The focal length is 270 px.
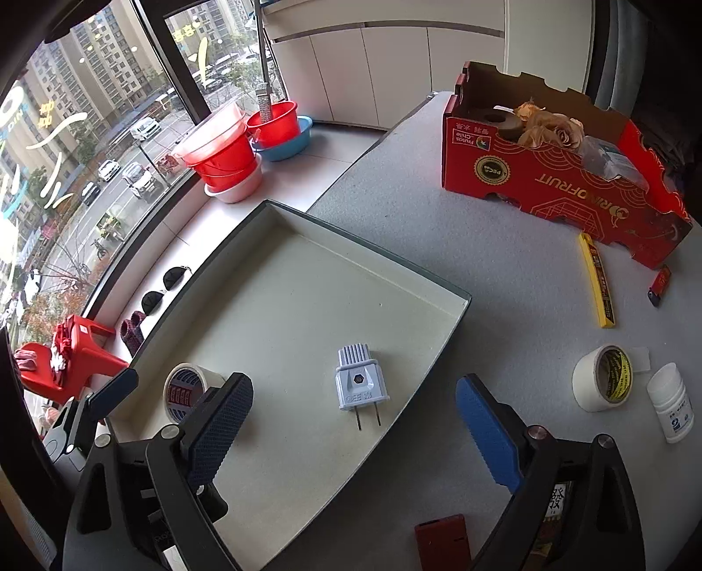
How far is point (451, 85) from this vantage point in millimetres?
745

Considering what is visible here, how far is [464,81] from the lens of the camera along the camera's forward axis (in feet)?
0.737

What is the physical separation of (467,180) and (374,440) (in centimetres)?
23.9

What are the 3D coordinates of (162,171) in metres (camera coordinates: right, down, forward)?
(-0.992, -0.663, 1.019)

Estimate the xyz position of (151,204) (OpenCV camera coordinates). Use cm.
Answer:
(-105.8, -50.0, 105.1)

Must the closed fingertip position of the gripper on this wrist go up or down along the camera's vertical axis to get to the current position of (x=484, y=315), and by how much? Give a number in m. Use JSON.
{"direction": "up", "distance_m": 0.025}

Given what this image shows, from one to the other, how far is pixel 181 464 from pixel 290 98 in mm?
1735

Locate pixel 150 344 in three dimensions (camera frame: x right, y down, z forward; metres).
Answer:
(-0.188, 0.041, 0.196)

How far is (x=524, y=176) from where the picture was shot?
18.9cm

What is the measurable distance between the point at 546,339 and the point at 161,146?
5.186 feet

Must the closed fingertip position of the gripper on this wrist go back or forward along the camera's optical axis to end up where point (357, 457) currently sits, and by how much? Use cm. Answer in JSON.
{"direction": "forward", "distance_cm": 2.8}

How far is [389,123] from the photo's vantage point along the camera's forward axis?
1.095m

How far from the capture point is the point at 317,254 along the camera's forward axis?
0.780 ft

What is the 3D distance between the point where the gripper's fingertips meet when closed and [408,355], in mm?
66

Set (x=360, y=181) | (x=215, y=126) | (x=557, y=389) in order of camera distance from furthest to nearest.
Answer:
(x=215, y=126) → (x=360, y=181) → (x=557, y=389)

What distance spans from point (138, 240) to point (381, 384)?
4.649 feet

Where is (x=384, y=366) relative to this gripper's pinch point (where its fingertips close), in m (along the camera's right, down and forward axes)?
(0.020, 0.009, 0.055)

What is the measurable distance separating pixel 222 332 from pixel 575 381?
29.2cm

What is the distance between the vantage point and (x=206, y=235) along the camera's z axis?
111.8 centimetres

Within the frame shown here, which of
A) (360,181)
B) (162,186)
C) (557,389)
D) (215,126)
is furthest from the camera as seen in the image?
(162,186)

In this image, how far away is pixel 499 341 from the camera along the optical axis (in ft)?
0.584

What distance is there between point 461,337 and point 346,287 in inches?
3.86

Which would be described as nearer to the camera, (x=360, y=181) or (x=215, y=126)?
(x=360, y=181)

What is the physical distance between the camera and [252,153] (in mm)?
1084

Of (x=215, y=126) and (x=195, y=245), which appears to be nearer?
(x=215, y=126)

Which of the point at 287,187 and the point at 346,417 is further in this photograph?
the point at 287,187

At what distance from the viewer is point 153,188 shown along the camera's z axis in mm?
1020
